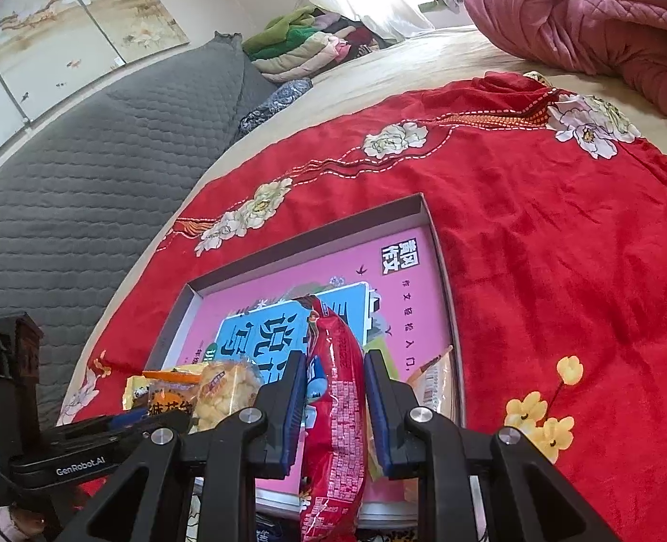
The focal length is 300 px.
Q: Quick check: how far is the surface at (155,346) from the surface at (155,328) in cm? A rough figure will do. Just the number.
A: 8
Q: Depth to the surface at (155,346), please. (in cm) A rough figure will do. Just the number.
A: 28
Q: I want to know how far the surface at (155,328) is from the camera. (in cm) A rough figure will do. Just the number.
A: 35
Q: What distance is there between the surface at (305,39) and the surface at (515,280) in cm? A rough figure will do. Just the number.
A: 185
Q: Compute the depth of the surface at (305,39) in camera coordinates. (in cm) A rough figure will do. Just the number.
A: 135
Q: Quick one: depth of the surface at (234,356) in cm? A rough figure will do. Just the number.
A: 25
Q: How far off is the surface at (329,273) from the surface at (400,215) in cm? A rough figure will do. Just the number.
A: 8
